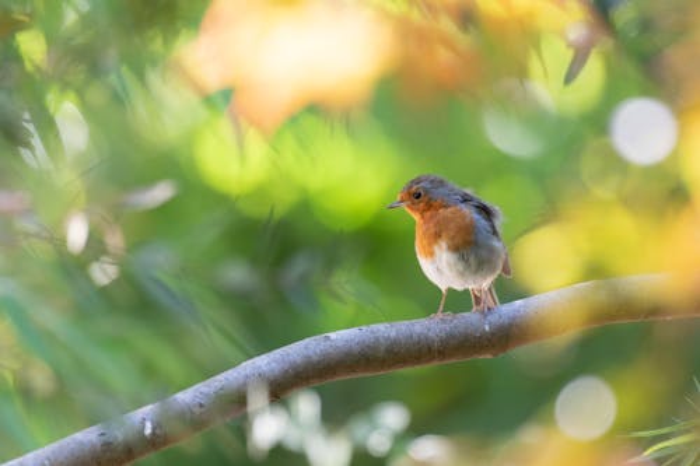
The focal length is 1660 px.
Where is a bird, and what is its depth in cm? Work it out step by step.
Location: (455, 238)
Edge pixels: (419, 177), (496, 307)
Span in pixels = √((496 - 419)² + (307 - 177)²) = 151 px
Actual span ≈ 12.5 cm
Distance from the camera = focal length · actual span / span in pixels = 1660 · 12.5 / 151 = 137.4 cm
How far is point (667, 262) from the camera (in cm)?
97.9
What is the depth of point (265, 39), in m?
1.055
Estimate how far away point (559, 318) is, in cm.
112.6
